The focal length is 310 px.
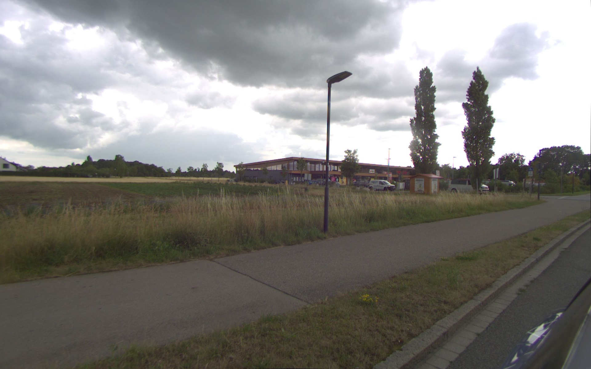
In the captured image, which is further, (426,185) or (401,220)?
(426,185)

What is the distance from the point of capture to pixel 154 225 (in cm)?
634

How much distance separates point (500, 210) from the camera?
618 inches

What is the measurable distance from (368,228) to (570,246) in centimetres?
463

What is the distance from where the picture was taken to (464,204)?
48.5ft

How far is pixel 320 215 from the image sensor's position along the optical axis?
8706 mm

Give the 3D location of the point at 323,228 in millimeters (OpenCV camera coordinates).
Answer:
(863, 1248, 8345)

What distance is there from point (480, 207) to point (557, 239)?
29.9 ft

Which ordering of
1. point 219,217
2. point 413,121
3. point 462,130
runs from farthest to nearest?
point 413,121
point 462,130
point 219,217

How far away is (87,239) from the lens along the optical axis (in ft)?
18.3

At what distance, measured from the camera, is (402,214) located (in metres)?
11.6

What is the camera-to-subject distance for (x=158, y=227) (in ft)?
21.0

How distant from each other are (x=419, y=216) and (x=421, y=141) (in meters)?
36.6

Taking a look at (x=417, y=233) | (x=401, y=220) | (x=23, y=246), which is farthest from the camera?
(x=401, y=220)

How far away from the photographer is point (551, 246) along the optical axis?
261 inches

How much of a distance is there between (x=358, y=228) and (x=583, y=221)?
8635mm

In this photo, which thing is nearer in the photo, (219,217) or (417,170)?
(219,217)

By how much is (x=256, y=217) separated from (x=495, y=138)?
3938 centimetres

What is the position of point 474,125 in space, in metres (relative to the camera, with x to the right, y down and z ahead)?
(22.27, -6.46, 37.17)

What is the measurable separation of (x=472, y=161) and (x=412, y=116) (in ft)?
34.3

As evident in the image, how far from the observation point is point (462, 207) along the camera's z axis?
14.7 metres

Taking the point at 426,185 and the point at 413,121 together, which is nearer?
the point at 426,185

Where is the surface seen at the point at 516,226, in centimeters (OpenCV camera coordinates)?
(745, 144, 1012)
